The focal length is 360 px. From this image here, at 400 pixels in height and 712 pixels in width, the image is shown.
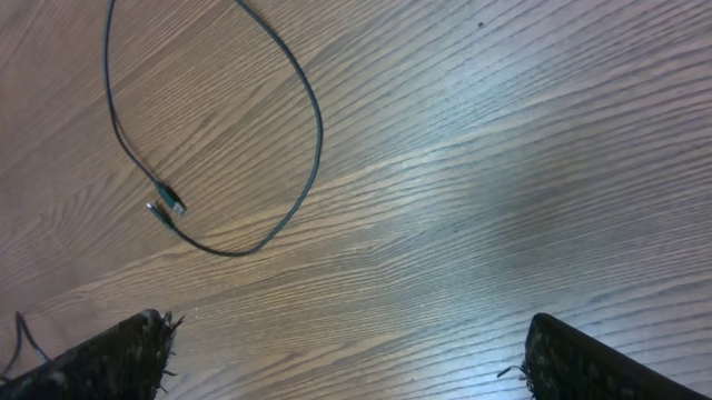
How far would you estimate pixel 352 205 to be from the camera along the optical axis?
353 mm

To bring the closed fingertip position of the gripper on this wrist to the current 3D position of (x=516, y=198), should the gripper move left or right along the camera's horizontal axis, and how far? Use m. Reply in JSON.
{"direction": "right", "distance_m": 0.136}

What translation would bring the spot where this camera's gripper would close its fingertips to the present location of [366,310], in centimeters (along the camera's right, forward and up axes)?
(1.4, 27.2, -8.0)

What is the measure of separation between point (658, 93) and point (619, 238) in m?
0.108

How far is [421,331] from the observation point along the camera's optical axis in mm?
349

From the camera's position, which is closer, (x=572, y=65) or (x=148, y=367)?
(x=148, y=367)

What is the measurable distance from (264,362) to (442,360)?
21.2 cm

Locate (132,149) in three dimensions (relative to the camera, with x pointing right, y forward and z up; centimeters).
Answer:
(-27.5, 44.8, 6.1)

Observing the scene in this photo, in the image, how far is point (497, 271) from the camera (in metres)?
0.314

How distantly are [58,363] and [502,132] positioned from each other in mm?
301

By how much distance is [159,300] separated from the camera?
47.6 centimetres

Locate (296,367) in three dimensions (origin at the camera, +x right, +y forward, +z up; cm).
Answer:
(-6.4, 41.1, -19.4)

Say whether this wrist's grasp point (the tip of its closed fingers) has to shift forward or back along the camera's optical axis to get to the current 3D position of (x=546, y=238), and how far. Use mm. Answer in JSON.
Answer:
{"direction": "forward", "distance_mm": 201}

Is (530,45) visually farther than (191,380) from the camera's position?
No

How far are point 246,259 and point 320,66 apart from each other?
0.743 ft

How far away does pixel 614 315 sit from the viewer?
0.941 feet

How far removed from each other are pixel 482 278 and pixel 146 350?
0.289 m

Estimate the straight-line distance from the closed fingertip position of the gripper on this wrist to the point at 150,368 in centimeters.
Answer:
4.9

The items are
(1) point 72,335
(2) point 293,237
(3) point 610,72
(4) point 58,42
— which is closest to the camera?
(3) point 610,72

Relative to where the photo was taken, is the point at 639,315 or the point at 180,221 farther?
the point at 180,221

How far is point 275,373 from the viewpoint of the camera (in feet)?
1.392

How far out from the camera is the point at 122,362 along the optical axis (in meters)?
0.075

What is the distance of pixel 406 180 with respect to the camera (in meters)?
0.330

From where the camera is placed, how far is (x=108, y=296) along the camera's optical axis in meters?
0.513

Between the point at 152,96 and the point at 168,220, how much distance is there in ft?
0.493

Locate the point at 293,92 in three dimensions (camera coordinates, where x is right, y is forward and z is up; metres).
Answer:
(-0.059, 0.357, 0.104)

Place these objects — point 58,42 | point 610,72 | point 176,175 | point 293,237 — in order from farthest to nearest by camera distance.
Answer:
point 58,42
point 176,175
point 293,237
point 610,72
